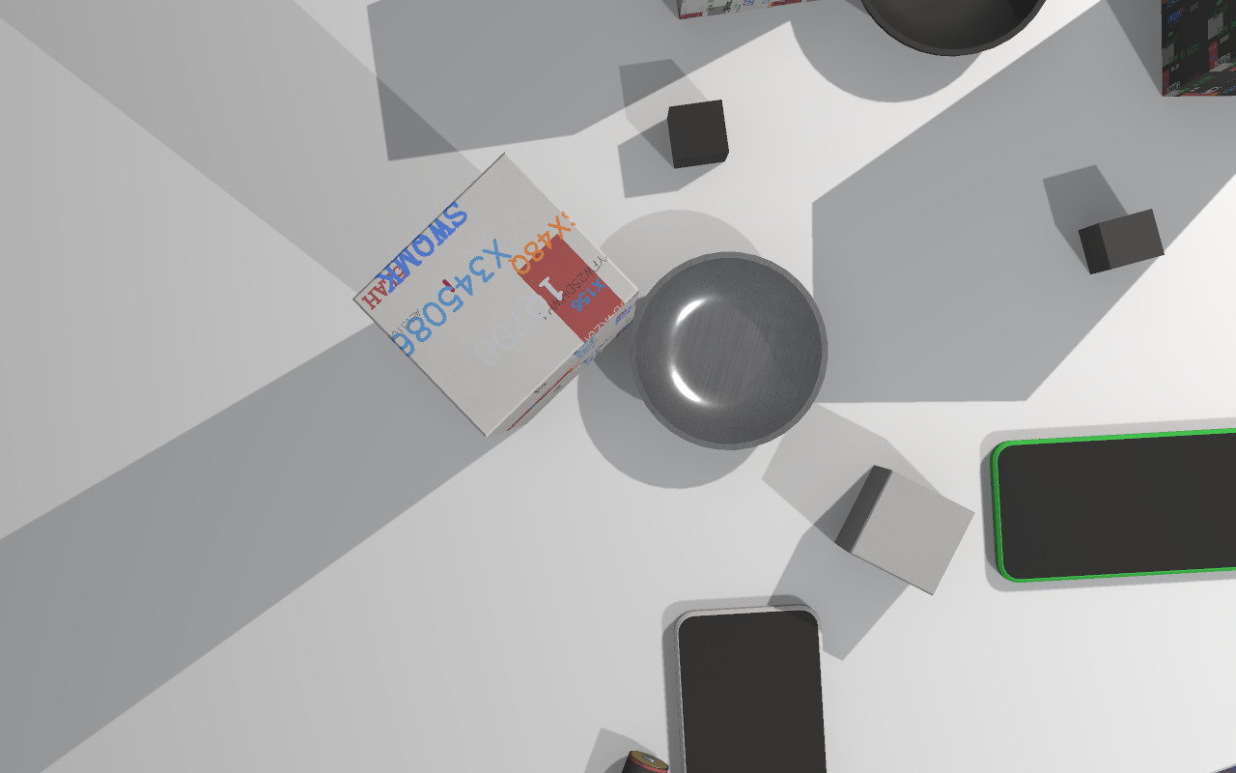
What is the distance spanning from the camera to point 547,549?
25.18 inches

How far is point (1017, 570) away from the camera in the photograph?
2.071 feet

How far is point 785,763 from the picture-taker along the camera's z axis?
0.631 meters

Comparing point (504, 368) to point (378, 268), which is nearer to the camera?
point (504, 368)

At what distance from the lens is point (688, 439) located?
61.4 centimetres

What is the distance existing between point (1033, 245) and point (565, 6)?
0.865 feet

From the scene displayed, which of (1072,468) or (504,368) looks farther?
(1072,468)

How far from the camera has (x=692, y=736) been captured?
63.1 centimetres

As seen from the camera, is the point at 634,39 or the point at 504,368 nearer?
the point at 504,368

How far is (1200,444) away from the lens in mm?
632

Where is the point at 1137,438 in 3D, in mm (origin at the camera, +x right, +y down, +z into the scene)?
(256, 26, 632)

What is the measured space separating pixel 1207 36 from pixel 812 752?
38.7 centimetres

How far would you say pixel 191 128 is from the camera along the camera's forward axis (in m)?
0.641

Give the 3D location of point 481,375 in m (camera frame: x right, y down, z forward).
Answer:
(-0.047, -0.004, 0.442)

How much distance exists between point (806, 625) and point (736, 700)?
51 mm

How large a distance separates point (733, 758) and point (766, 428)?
0.164 m

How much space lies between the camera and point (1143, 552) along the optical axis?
0.631m
